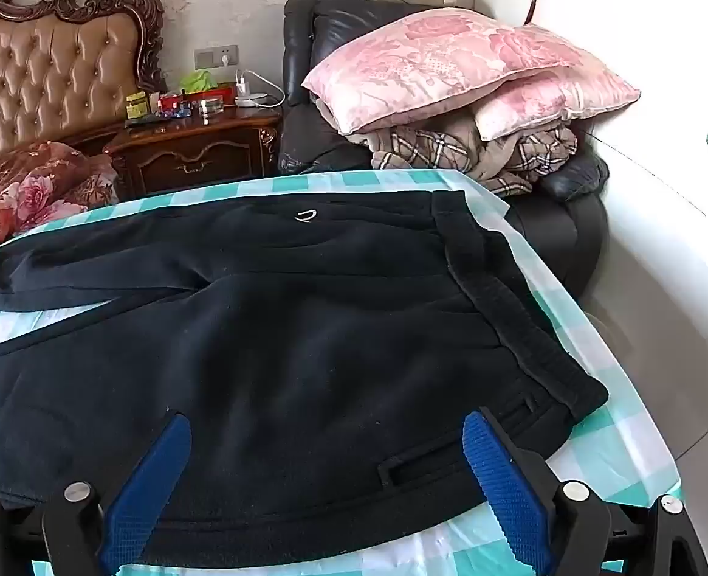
Can you tell how far the point at [511, 499] is from the camera (metres)? Just the number.
0.075
Where along the depth axis is the point at [578, 188], counting from the camera (metres)? Just the number.
0.830
what depth is the point at [131, 151] at
I need it in metres. Just the number.
0.967
Which is further into the scene, the point at [408, 45] or the point at [360, 562]?
point at [408, 45]
Quick one: the point at [249, 52] or the point at [205, 197], which is farther out from the camera?
point at [249, 52]
What's the as-the-crow-flies distance from the point at [249, 52] to the point at [205, 197] (metres)? Just the number.
1.071
How far is the point at [408, 45] to the point at [360, 562] (metres)? Just the number.
0.895
